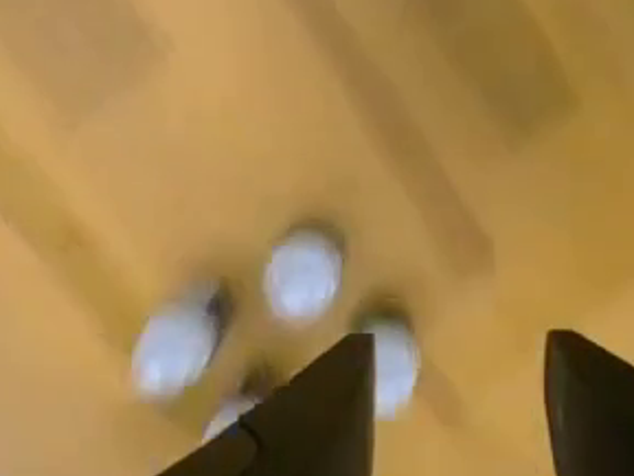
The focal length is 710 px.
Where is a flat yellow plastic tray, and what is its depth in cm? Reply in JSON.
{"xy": [615, 106], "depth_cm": 19.8}
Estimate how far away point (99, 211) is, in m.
0.197
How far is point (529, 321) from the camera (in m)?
0.211
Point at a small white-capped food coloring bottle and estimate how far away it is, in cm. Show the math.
Pixel: (303, 277)
Edge pixels: (264, 276), (341, 276)
Size in the image = 341 - 264 = 77 px
Real size ≈ 1.8 cm
Depth = focal length × real size / size in the image = 710 × 1.8 / 77 = 16.6 cm
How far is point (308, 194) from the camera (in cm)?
19.9
